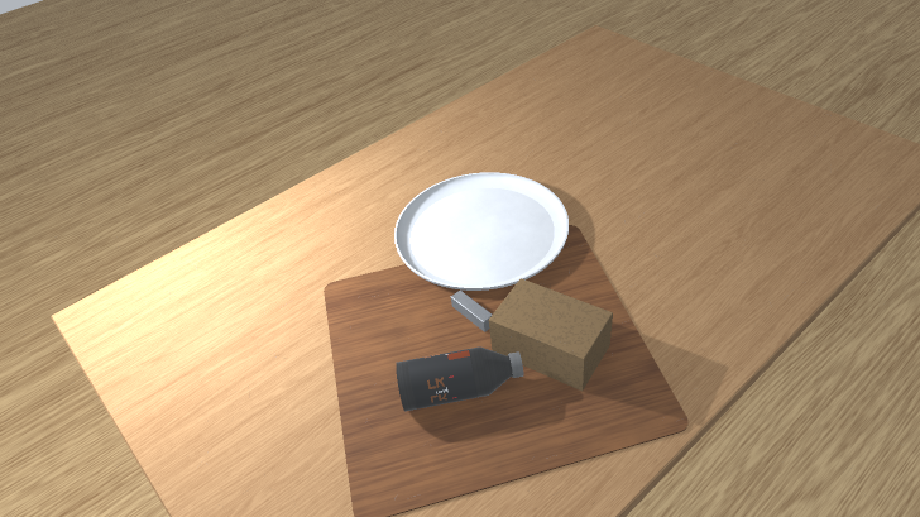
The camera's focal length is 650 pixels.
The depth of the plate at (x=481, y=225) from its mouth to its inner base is 0.015 m.
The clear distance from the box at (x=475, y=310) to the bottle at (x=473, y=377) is 0.056 m.
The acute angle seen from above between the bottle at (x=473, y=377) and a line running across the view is 8 degrees.
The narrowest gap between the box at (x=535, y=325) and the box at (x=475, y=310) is 0.021 m.
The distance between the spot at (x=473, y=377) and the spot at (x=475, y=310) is 0.133 m.
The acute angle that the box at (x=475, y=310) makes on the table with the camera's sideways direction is 49 degrees.
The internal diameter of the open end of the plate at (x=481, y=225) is 0.259 m.
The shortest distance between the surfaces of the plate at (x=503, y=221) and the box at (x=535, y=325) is 0.038 m.
